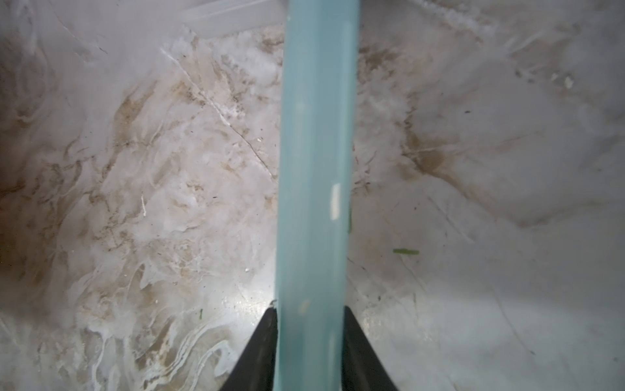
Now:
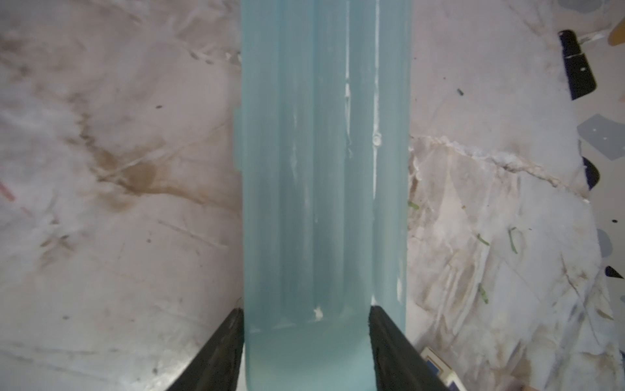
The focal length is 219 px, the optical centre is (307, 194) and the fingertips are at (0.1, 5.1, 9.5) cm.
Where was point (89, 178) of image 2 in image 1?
[397, 151]
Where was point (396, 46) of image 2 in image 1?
out of view
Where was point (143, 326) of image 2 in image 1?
[385, 263]
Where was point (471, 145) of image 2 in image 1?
out of view
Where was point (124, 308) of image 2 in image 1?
[380, 245]
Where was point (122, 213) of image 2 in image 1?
[406, 182]
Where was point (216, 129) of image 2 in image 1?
[509, 141]
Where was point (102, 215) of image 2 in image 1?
[394, 178]
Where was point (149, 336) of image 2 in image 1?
[385, 273]
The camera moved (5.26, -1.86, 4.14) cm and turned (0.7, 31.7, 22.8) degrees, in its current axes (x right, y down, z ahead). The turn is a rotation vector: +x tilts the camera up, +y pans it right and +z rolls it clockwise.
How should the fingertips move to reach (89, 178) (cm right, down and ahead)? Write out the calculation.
In image 1: (397, 151)
Lens distortion: small
Corrected for the turn = (397, 151) rotated by (-0.7, -31.7, -22.8) degrees = (252, 149)
Shift in x = 252 - 89 = 163 px
Pixels from centre = 252 - 307 = -55 px
Depth = (focal length × move right - pixels from centre × move ahead) / shift = (219 × 5.26 - (-55) × 4.14) / 163 = (1151.94 - (-227.7)) / 163 = 1379.64 / 163 = 8.5 cm
Right of the camera = (x - centre x) × depth / focal length = (89 - 307) × 8.5 / 219 = -8.5 cm
Down from the camera = (y - centre y) × depth / focal length = (178 - 194) × 8.5 / 219 = -0.6 cm
From the fingertips = (right, down, depth) - fingertips = (-8.5, -0.6, 8.5) - (0.1, 5.1, 9.5) = (-8.6, -5.7, -1.0) cm
Would closing now pinch that exact spot? no
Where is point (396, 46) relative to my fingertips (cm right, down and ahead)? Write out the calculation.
In image 1: out of view, so can't triangulate
Depth by eye ≈ 11.5 cm
Right of the camera ≈ 4.7 cm
Down from the camera ≈ -7.3 cm
From the fingertips = (right, down, depth) - fingertips = (4.7, -7.3, 11.5) - (0.1, 5.1, 9.5) = (4.6, -12.4, 2.0) cm
Would closing now pinch that exact spot? no
